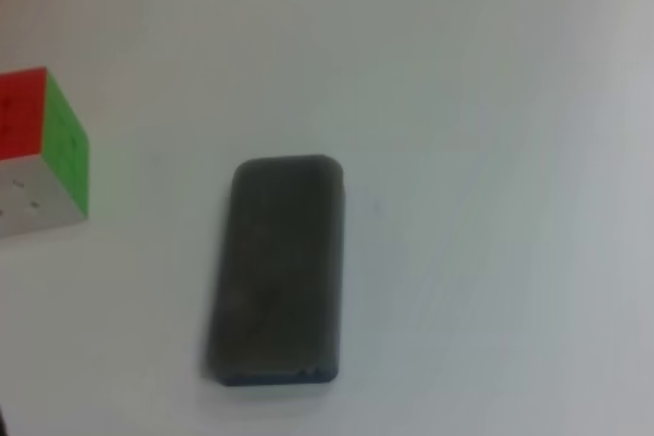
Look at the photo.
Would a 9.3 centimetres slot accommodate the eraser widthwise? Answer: Yes.
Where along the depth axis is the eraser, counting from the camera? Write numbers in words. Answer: Thirty-four centimetres.
